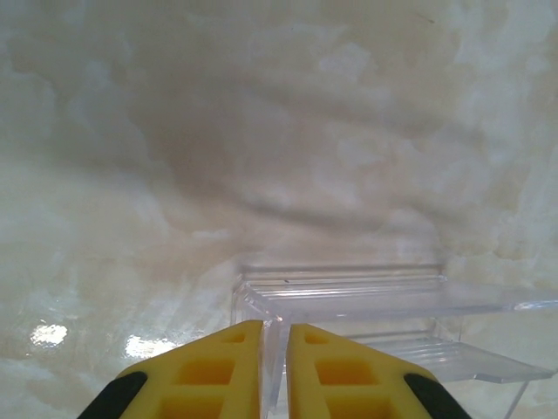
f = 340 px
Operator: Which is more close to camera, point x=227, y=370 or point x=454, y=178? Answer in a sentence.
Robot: Point x=227, y=370 is nearer.
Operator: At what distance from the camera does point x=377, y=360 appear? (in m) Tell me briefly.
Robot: 0.069 m.
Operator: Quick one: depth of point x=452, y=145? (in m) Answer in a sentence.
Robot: Point x=452, y=145 sits about 0.154 m away.
